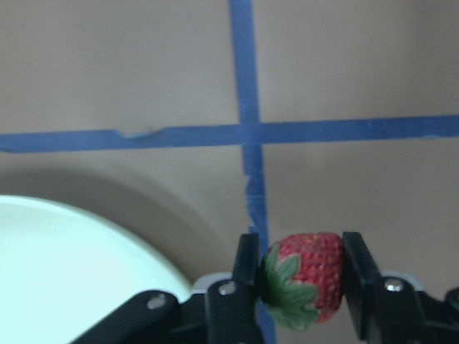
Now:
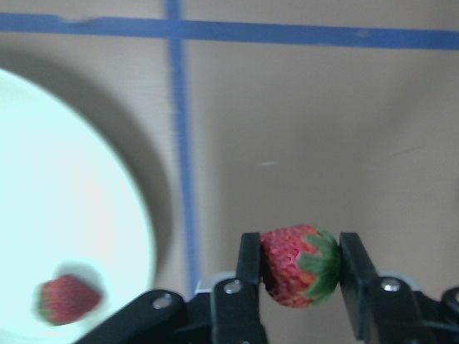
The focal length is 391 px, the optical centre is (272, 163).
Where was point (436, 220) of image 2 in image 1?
out of view
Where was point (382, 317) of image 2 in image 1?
on the gripper
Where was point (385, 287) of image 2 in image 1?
on the gripper
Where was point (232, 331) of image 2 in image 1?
on the gripper
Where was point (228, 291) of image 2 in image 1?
on the gripper
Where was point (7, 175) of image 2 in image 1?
hidden
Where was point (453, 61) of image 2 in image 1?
out of view
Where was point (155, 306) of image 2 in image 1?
on the gripper
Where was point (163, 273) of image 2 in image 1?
out of view
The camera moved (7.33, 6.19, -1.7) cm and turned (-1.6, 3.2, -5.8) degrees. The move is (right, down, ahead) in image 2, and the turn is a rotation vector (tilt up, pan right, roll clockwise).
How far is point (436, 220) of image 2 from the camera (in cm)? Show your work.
In image 1: out of view, so can't triangulate
Depth by eye ≈ 21.8 cm
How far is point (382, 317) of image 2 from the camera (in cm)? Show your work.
In image 1: it moves with the camera, so can't triangulate
Depth by eye ≈ 9.7 cm
